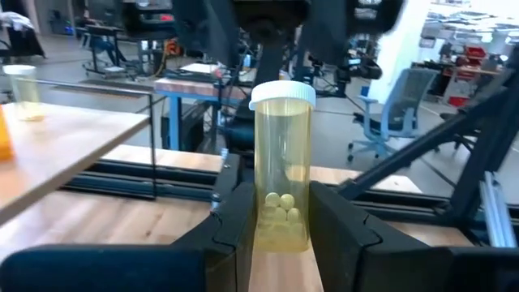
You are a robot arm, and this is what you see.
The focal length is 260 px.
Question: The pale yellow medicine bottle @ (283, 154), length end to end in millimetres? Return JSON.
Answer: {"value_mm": 67}

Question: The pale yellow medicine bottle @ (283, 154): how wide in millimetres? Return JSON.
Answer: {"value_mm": 22}

